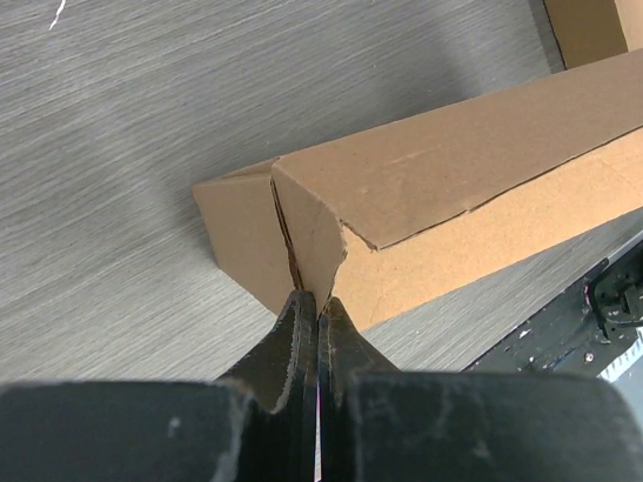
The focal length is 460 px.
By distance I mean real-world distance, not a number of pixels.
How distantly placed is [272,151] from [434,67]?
157 mm

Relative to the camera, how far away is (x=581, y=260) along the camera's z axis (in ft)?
1.506

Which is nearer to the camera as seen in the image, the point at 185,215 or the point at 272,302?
the point at 272,302

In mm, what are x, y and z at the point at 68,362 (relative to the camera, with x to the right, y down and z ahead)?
(-159, 76, 288)

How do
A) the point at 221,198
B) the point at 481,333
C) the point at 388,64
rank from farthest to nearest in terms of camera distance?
1. the point at 481,333
2. the point at 388,64
3. the point at 221,198

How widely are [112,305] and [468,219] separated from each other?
240 mm

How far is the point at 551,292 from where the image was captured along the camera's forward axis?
1.463 feet

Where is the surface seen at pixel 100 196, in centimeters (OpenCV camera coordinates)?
(-13.9, -2.8, 29.0)

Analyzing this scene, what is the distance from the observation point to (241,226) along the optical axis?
0.218 meters

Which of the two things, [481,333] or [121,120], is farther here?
[481,333]

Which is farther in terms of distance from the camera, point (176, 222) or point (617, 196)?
point (176, 222)

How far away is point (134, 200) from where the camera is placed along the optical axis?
0.298m

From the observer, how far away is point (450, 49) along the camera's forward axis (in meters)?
0.383

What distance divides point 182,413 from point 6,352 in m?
0.307

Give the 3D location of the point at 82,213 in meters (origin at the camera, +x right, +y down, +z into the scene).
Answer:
(-0.148, -0.017, 0.287)

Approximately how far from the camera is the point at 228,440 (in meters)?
0.032

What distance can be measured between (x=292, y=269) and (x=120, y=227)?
0.177 metres

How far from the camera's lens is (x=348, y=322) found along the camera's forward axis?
0.369 ft

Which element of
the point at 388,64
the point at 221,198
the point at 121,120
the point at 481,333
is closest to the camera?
the point at 221,198

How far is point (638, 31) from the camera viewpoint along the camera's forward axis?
0.379 meters

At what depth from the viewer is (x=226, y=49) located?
314 millimetres

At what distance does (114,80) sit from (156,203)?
0.080m

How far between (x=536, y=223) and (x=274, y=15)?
9.75 inches
